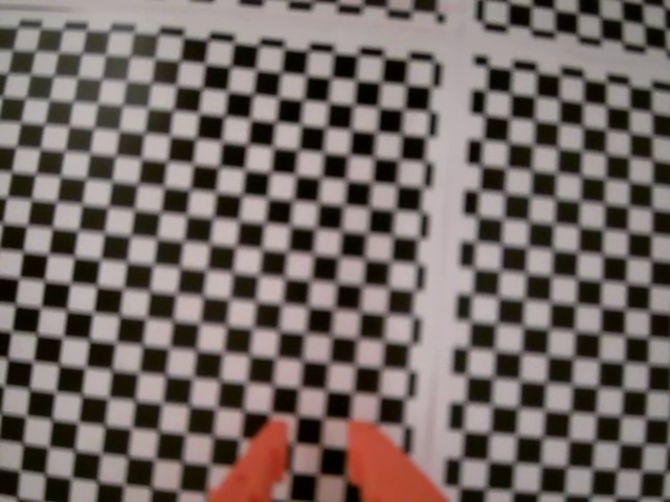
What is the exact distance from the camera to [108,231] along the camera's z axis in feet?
0.29

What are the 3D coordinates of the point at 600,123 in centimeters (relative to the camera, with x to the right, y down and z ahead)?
(6.9, -3.4, 9.4)

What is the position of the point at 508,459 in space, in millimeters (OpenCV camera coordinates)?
(43, 50, 89)

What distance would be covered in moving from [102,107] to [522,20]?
4.35 inches

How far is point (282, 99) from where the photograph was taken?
9.2 cm

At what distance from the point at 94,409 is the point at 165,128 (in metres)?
0.07

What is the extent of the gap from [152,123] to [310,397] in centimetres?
7.8

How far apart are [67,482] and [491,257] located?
0.382 ft

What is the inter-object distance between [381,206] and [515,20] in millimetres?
61

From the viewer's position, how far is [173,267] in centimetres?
8.9

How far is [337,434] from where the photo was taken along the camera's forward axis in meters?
0.09

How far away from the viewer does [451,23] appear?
94mm

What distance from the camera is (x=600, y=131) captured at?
0.308ft

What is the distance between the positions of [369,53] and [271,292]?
0.07 meters

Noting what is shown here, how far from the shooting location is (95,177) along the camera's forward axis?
0.296 ft

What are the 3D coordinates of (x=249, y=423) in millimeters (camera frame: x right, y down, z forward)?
(-20, 40, 88)

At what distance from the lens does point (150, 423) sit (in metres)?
0.09

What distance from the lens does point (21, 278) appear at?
8.8 centimetres
